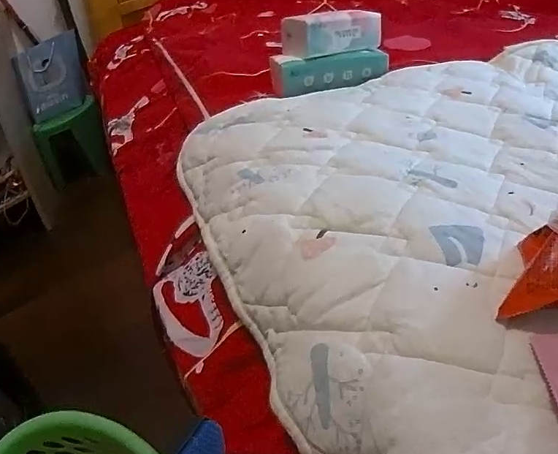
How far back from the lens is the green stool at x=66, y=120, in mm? 1492 millimeters
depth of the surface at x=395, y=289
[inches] 10.4 inches
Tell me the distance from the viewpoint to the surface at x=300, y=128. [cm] 47.4 centimeters
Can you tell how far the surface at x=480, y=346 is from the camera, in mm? 222 millimeters
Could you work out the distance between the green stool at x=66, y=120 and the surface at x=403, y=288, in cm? 156.8 centimeters
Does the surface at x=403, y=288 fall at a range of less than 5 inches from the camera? no
